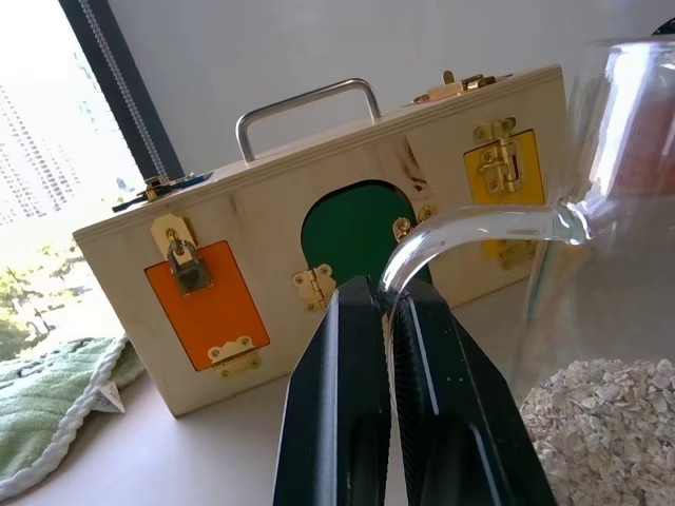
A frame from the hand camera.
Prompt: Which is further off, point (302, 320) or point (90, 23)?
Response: point (90, 23)

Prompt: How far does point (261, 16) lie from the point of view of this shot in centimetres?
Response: ~50.4 cm

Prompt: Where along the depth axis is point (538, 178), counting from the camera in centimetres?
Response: ~25.2 cm

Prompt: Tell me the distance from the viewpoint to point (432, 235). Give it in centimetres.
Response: ~8.9 cm

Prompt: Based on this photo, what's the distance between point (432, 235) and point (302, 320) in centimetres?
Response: ~16.3 cm

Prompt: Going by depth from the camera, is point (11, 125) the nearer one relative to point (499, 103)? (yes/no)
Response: no

